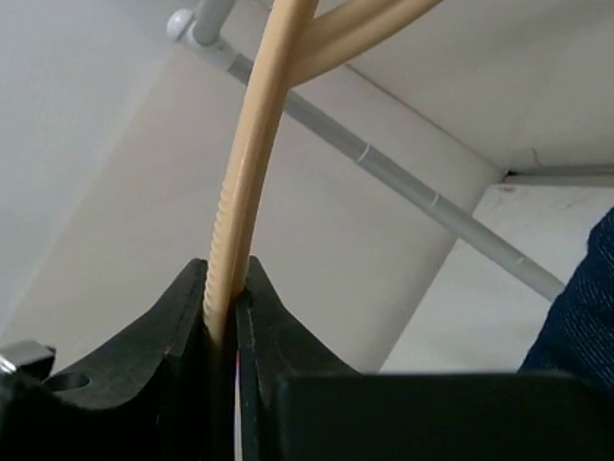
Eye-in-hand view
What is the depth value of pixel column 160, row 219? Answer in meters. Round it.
It's about 0.89 meters away.
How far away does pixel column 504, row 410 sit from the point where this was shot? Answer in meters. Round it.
About 0.03 meters.
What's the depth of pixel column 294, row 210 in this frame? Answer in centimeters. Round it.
Looks like 93 centimeters.
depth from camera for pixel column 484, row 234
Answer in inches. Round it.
Depth: 23 inches.
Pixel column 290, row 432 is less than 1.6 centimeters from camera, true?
no
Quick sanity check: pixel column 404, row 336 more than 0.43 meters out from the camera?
yes
